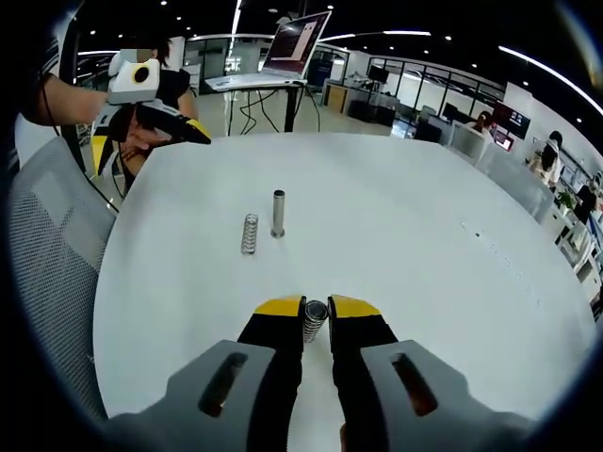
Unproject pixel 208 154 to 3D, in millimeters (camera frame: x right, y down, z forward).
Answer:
(-236, -144, 409)

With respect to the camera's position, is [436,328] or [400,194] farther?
[400,194]

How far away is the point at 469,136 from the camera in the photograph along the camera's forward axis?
1418 millimetres

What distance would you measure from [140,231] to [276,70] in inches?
27.16

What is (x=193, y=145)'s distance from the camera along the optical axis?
17.80 inches

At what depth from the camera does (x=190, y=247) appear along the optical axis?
20.4cm

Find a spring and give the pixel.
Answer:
[313, 321]

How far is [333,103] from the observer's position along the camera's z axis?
4322 millimetres

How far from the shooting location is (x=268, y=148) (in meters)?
0.480

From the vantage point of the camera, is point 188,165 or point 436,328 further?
point 188,165

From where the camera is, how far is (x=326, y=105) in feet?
14.961

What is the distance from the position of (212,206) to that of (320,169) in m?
0.246

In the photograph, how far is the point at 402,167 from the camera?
0.553 m

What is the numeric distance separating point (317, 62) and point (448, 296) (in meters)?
6.165

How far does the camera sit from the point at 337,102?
4216 mm

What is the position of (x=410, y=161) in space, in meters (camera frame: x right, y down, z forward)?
(0.351, -0.193, 0.620)

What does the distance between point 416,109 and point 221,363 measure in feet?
19.223

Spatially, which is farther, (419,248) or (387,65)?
(387,65)
